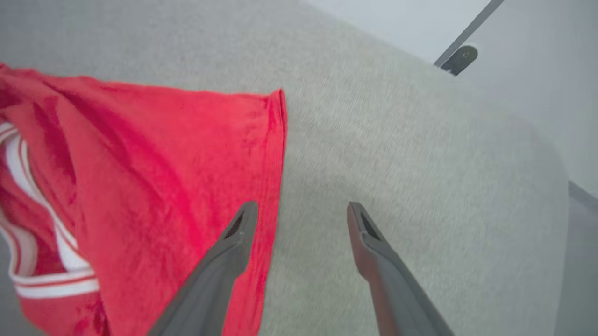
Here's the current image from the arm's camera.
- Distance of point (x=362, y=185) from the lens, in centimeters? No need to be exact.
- 23 cm, roughly.
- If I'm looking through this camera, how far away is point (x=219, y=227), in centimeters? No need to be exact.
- 18 cm.
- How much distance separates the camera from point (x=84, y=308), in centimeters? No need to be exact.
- It's about 15 cm away.
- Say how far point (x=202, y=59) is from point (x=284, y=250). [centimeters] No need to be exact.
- I'd say 21 cm.
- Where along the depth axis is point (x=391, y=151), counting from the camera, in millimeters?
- It's roughly 251 mm from the lens.
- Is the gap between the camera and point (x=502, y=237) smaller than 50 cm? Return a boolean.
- true
